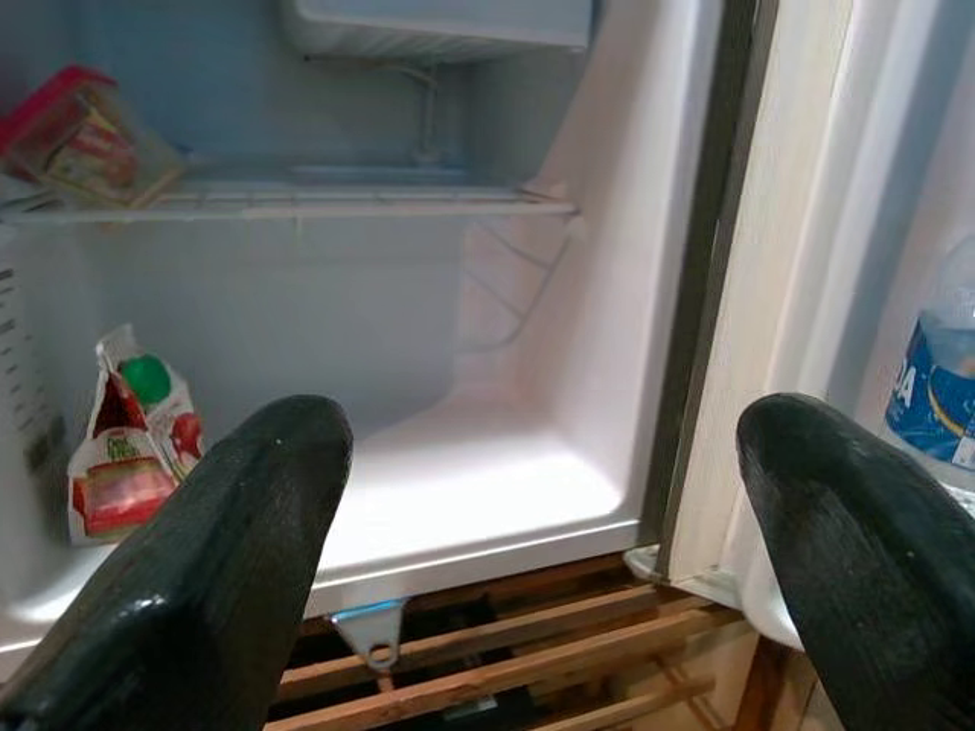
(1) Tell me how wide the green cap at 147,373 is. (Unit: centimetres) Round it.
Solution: around 2 cm
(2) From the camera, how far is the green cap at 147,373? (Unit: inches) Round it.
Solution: around 14 in
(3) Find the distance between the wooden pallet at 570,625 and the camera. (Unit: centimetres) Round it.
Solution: around 36 cm
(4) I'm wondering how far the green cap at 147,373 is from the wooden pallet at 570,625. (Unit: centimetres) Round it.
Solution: around 28 cm
